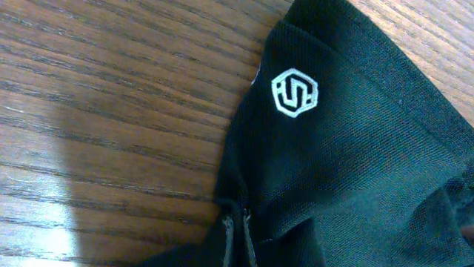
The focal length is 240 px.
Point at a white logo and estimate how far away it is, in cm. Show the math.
Location: (293, 85)
Endpoints: (275, 102), (314, 81)
Span in pixels = √((314 - 275)² + (102 - 81)²) = 44 px
True span ≈ 2.0 cm
Depth = focal length × true span / span in pixels = 240 × 2.0 / 44 = 10.9 cm
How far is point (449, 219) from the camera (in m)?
0.14
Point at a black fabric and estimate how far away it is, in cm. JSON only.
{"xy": [346, 175], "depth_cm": 10.6}
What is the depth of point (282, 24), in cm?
9.5
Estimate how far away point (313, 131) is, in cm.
10.6
